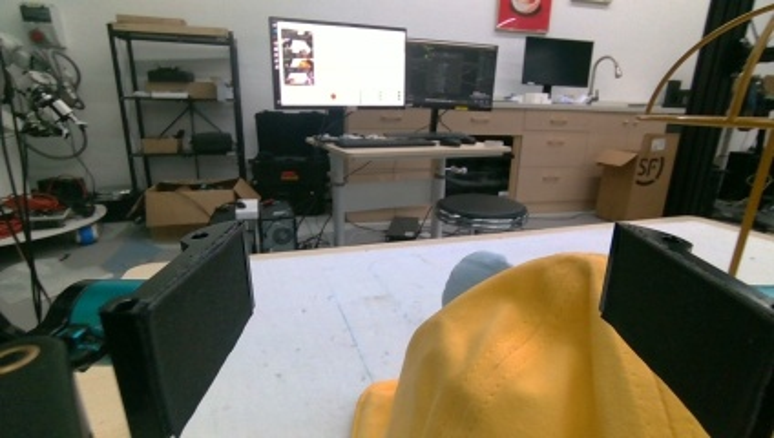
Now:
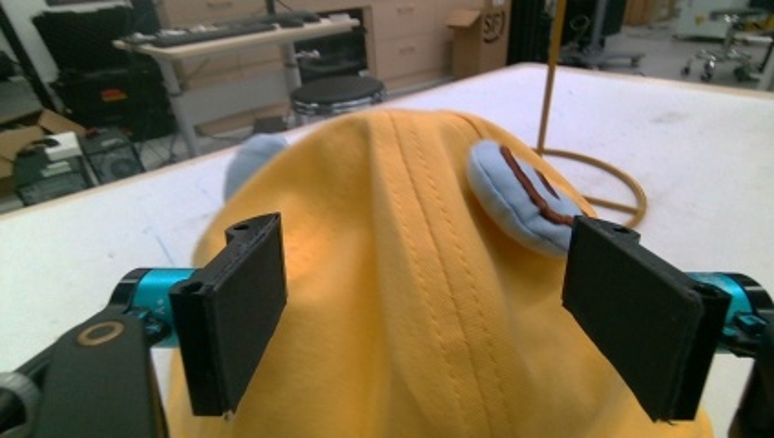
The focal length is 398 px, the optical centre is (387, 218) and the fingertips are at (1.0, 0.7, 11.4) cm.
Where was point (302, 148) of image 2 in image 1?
[526, 270]
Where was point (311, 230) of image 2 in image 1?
[525, 337]
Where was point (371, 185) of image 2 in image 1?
[590, 314]
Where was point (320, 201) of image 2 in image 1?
[535, 315]
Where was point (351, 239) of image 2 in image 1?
[563, 353]
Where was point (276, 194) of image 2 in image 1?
[498, 300]
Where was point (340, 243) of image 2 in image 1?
[552, 353]
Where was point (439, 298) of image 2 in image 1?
[657, 422]
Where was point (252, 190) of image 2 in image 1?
[479, 294]
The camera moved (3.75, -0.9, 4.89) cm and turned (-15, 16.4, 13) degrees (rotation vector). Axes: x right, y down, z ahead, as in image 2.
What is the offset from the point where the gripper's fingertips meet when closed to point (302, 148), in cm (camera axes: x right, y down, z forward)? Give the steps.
Match in image 1: (526, 270)
Lens distortion: small
With the camera's turn undone = (526, 270) rotated by (15, -16.4, -13) degrees = (404, 147)
Parallax in x = 404 − 302 = 102 px
Pixels from centre = 404 − 387 = 17 px
Depth = (focal length × move right − pixels from centre × move ahead) / parallax = (398 × 3.75 − 17 × 4.89) / 102 = (1492.5 − 83.13) / 102 = 1409.37 / 102 = 13.8 cm
Right of the camera = (x − centre x) × depth / focal length = (302 − 387) × 13.8 / 398 = -2.9 cm
Down from the camera = (y − centre y) × depth / focal length = (148 − 218) × 13.8 / 398 = -2.4 cm
Offset = (right, down, depth) − fingertips = (-2.9, -2.4, 13.8) − (1.0, 0.7, 11.4) = (-3.9, -3.1, 2.4) cm
Between the fingers? no
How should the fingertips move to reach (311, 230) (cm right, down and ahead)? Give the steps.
Match in image 1: (525, 337)
Lens distortion: small
With the camera's turn undone = (525, 337) rotated by (15, -16.4, -13) degrees = (413, 208)
Parallax in x = 413 − 311 = 102 px
Pixels from centre = 413 − 387 = 26 px
Depth = (focal length × move right − pixels from centre × move ahead) / parallax = (398 × 3.75 − 26 × 4.89) / 102 = (1492.5 − 127.14) / 102 = 1365.36 / 102 = 13.4 cm
Right of the camera = (x − centre x) × depth / focal length = (311 − 387) × 13.4 / 398 = -2.6 cm
Down from the camera = (y − centre y) × depth / focal length = (230 − 218) × 13.4 / 398 = 0.4 cm
Offset = (right, down, depth) − fingertips = (-2.6, 0.4, 13.4) − (1.0, 0.7, 11.4) = (-3.6, -0.3, 2.0) cm
Between the fingers? no
